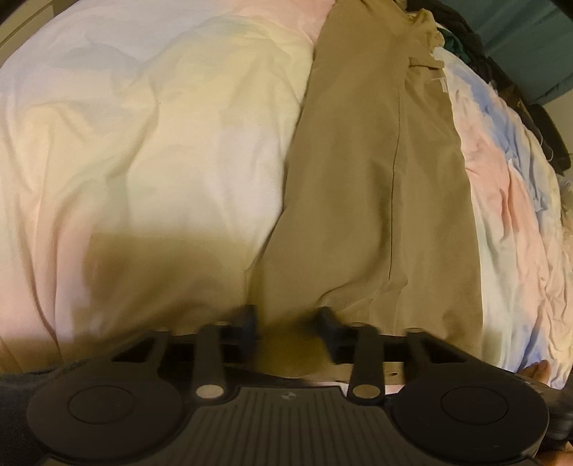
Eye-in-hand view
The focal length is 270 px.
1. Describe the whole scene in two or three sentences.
A tan or olive-brown garment is laid out on a bed-like surface covered with a pale, pastel-coloured sheet. Black gripper parts reach in along the bottom edge, and some dark items lie near the top right.
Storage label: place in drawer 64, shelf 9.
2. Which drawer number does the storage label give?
The label gives drawer 64.
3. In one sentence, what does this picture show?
It shows a brownish piece of clothing spread on a pastel sheet, seen from just behind a black gripper.
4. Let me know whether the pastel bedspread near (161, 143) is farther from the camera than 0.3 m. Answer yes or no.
No.
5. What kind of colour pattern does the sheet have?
It has soft, blurry patches of pastel colour.
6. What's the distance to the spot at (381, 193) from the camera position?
Roughly 0.170 m.
